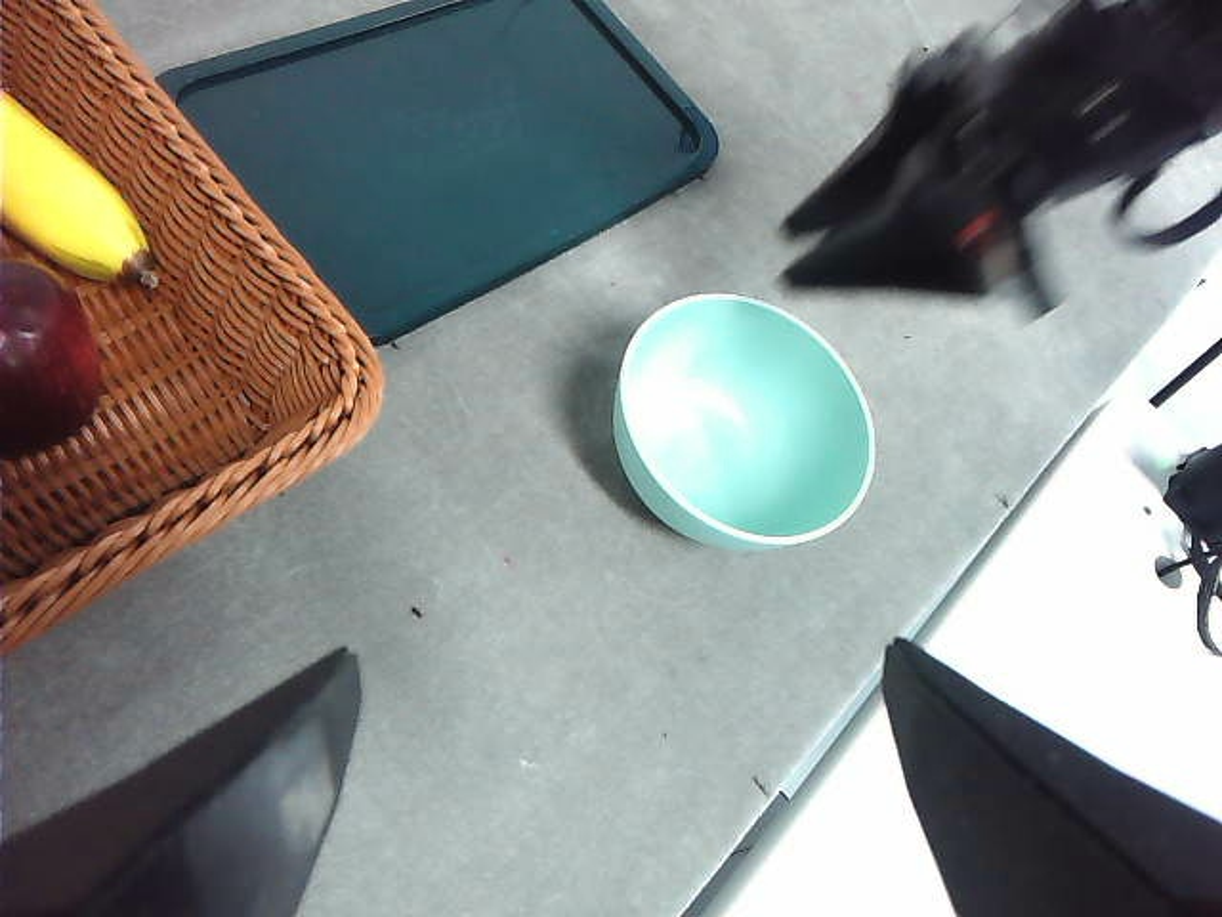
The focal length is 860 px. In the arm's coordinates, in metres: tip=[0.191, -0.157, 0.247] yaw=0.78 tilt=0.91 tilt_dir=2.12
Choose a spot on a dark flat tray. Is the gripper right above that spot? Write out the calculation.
Dark flat tray: pixel (442, 144)
Where the gripper would land: (452, 846)
Gap right in the image ≈ -0.038 m
Gap up in the image ≈ 0.323 m
Image right, in the arm's axes = (cos(yaw), sin(yaw)) = (cos(0.78), sin(0.78)) = (0.711, 0.703)
Image up, in the arm's axes = (-sin(yaw), cos(yaw)) = (-0.703, 0.711)
Move = gap right × image right + gap up × image up = -0.038 × (0.711, 0.703) + 0.323 × (-0.703, 0.711) = (-0.254, 0.203) m
Target = tip + move = (0.191, -0.157) + (-0.254, 0.203) = (-0.063, 0.046) m
Length of the move = √((-0.254)² + 0.203²) = 0.325 m
Lined up (within 0.02 m)? 0.325 ≥ 0.02, so no
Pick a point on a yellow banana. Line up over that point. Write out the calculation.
Yellow banana: pixel (69, 203)
Where the gripper would land: (452, 846)
Gap right in the image ≈ -0.162 m
Gap up in the image ≈ 0.199 m
Image right, in the arm's axes = (cos(yaw), sin(yaw)) = (cos(0.78), sin(0.78)) = (0.711, 0.703)
Image up, in the arm's axes = (-sin(yaw), cos(yaw)) = (-0.703, 0.711)
Move = gap right × image right + gap up × image up = -0.162 × (0.711, 0.703) + 0.199 × (-0.703, 0.711) = (-0.255, 0.028) m
Target = tip + move = (0.191, -0.157) + (-0.255, 0.028) = (-0.064, -0.129) m
Length of the move = √((-0.255)² + 0.028²) = 0.257 m
Lined up before the move (within 0.02 m)? 0.257 ≥ 0.02, so no
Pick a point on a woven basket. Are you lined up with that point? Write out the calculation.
Woven basket: pixel (230, 383)
Where the gripper would land: (452, 846)
Gap right in the image ≈ -0.105 m
Gap up in the image ≈ 0.164 m
Image right, in the arm's axes = (cos(yaw), sin(yaw)) = (cos(0.78), sin(0.78)) = (0.711, 0.703)
Image up, in the arm's axes = (-sin(yaw), cos(yaw)) = (-0.703, 0.711)
Move = gap right × image right + gap up × image up = -0.105 × (0.711, 0.703) + 0.164 × (-0.703, 0.711) = (-0.190, 0.043) m
Target = tip + move = (0.191, -0.157) + (-0.190, 0.043) = (0.001, -0.114) m
Length of the move = √((-0.190)² + 0.043²) = 0.195 m
Lined up (within 0.02 m)? 0.195 ≥ 0.02, so no
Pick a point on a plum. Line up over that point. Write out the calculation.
Plum: pixel (37, 356)
Where the gripper would land: (452, 846)
Gap right in the image ≈ -0.149 m
Gap up in the image ≈ 0.129 m
Image right, in the arm's axes = (cos(yaw), sin(yaw)) = (cos(0.78), sin(0.78)) = (0.711, 0.703)
Image up, in the arm's axes = (-sin(yaw), cos(yaw)) = (-0.703, 0.711)
Move = gap right × image right + gap up × image up = -0.149 × (0.711, 0.703) + 0.129 × (-0.703, 0.711) = (-0.197, -0.013) m
Target = tip + move = (0.191, -0.157) + (-0.197, -0.013) = (-0.006, -0.170) m
Length of the move = √((-0.197)² + (-0.013)²) = 0.197 m
Lined up before the move (within 0.02 m)? 0.197 ≥ 0.02, so no
